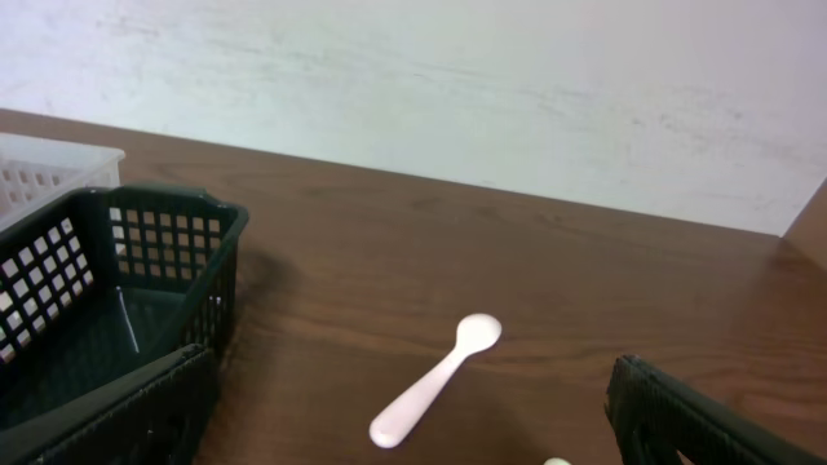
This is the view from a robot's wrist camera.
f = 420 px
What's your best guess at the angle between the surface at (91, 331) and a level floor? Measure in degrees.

2

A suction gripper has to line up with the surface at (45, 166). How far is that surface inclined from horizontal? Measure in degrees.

80

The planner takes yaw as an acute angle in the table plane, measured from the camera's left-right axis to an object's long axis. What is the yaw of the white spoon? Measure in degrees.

51

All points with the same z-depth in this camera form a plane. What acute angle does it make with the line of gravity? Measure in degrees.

31

